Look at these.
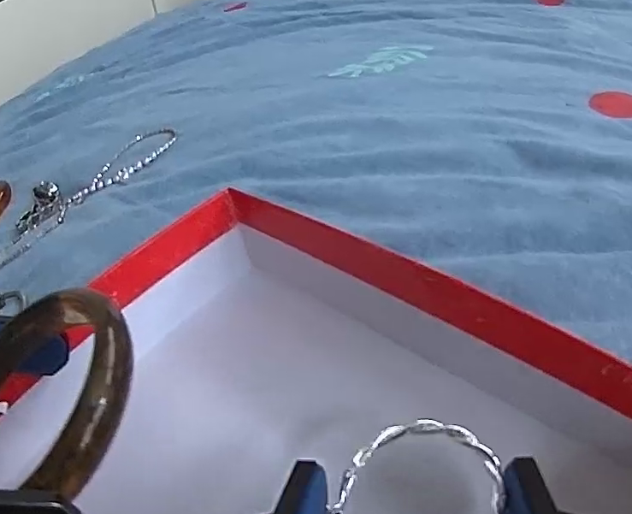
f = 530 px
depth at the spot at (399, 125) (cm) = 30
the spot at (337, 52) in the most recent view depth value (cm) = 46
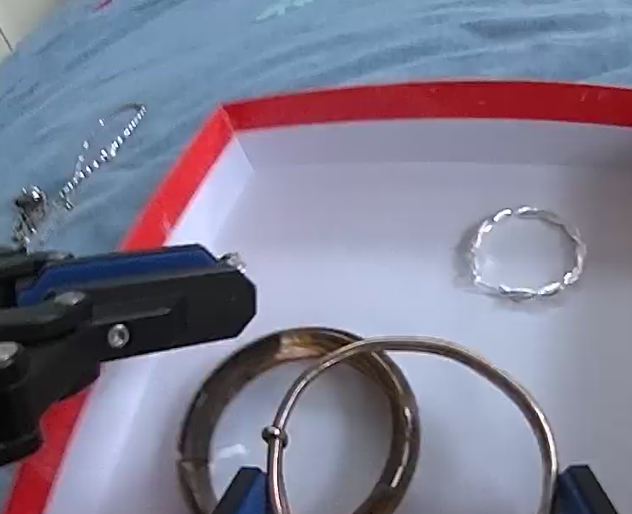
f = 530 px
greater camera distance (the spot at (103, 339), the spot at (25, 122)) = spot at (25, 122)
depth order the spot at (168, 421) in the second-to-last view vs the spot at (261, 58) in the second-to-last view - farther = spot at (261, 58) in the second-to-last view
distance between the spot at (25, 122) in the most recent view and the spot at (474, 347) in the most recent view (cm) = 51
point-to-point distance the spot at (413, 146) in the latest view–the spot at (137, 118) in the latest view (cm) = 22
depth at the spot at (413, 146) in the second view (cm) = 21
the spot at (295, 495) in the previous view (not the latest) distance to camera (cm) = 10
